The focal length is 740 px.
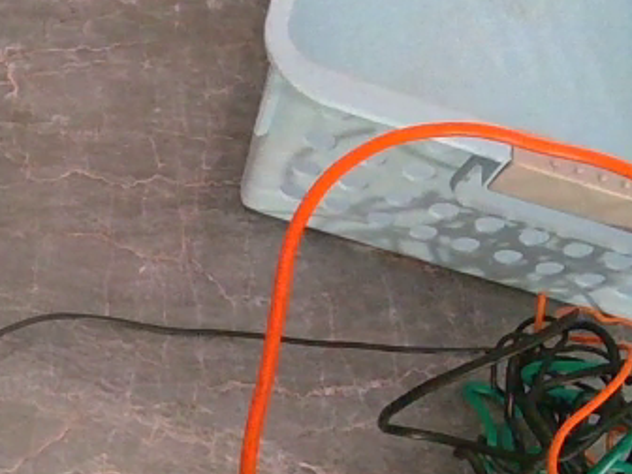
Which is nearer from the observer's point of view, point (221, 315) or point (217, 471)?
point (217, 471)

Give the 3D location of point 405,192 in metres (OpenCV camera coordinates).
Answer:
(0.025, -0.012, 0.218)

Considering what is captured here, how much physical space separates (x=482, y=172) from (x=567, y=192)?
2.1 centimetres

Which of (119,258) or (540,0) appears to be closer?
(119,258)

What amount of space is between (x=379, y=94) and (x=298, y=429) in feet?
0.343

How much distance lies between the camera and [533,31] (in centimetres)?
33.0

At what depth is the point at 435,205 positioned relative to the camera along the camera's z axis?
0.728 ft

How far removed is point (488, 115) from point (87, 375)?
0.601ft

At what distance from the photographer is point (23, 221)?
229mm

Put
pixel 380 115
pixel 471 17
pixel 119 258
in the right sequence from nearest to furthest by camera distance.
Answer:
1. pixel 380 115
2. pixel 119 258
3. pixel 471 17

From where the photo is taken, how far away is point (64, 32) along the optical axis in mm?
266

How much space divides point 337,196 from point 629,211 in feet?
0.262

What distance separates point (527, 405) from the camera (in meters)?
0.221

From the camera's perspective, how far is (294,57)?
17.8 cm

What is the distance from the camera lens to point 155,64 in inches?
10.65

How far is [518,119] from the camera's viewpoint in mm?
305

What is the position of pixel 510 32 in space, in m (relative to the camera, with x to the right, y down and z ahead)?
(0.081, -0.085, 0.326)

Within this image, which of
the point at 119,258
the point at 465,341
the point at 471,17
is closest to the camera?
the point at 119,258

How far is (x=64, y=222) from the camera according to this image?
9.15 inches

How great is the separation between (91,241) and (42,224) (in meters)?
0.017

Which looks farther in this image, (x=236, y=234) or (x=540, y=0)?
(x=540, y=0)

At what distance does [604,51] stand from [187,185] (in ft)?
0.650

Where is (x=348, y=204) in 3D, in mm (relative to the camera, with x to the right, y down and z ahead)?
(10, -10, 231)
